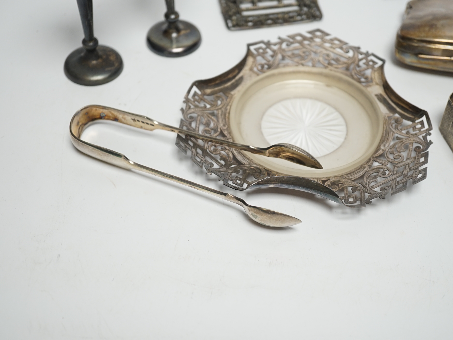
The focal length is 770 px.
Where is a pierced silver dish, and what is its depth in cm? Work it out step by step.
Pixel: (308, 119)
Edge pixels: (184, 100), (428, 135)
Size in pixels = √((428 − 184)² + (135 − 100)²) = 246 px
Real size ≈ 14.0 cm
Depth = focal length × real size / size in pixels = 770 × 14.0 / 246 = 43.8 cm
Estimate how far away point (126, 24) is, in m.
0.500
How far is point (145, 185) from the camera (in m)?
0.416
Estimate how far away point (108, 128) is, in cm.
43.9
